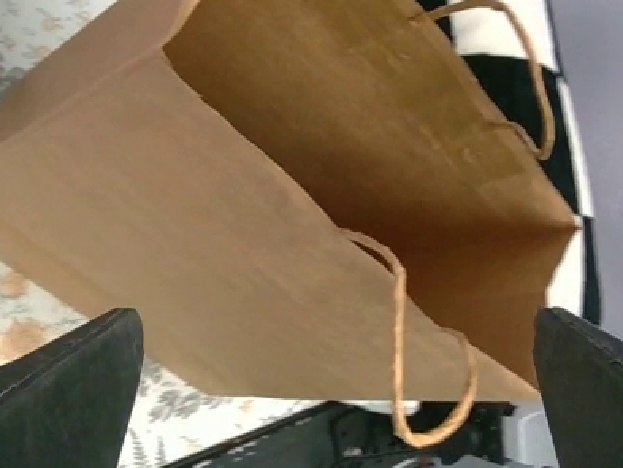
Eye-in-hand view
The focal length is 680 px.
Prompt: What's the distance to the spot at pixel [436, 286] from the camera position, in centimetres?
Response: 44.4 centimetres

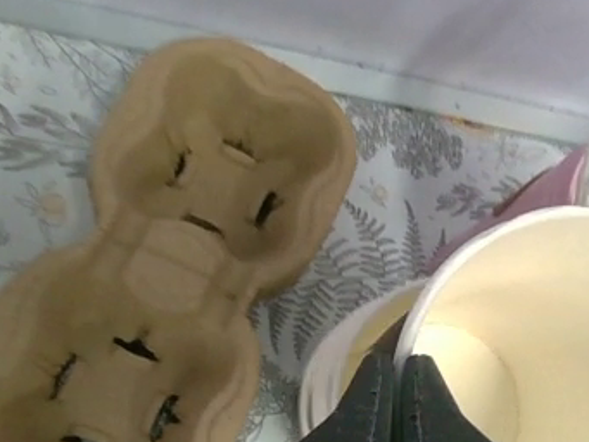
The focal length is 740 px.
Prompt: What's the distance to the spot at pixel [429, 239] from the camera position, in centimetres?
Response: 43.3 centimetres

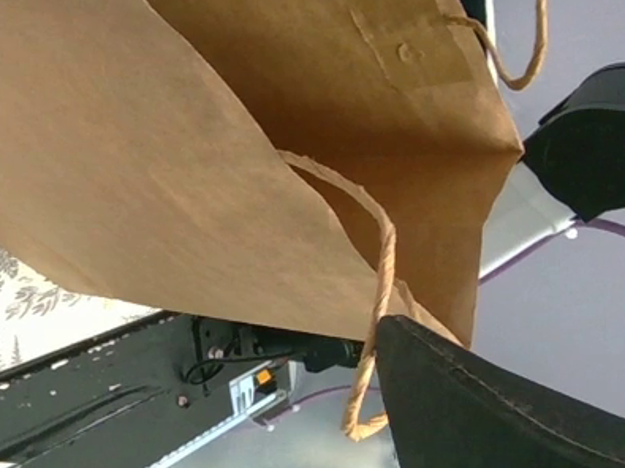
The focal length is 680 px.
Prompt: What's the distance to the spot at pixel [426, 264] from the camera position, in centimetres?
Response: 33.9 centimetres

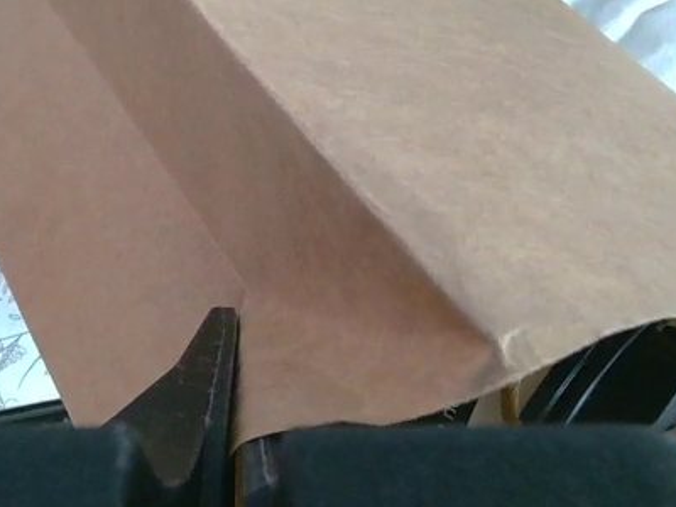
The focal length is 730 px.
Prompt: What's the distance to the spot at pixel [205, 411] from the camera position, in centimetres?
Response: 8.8 centimetres

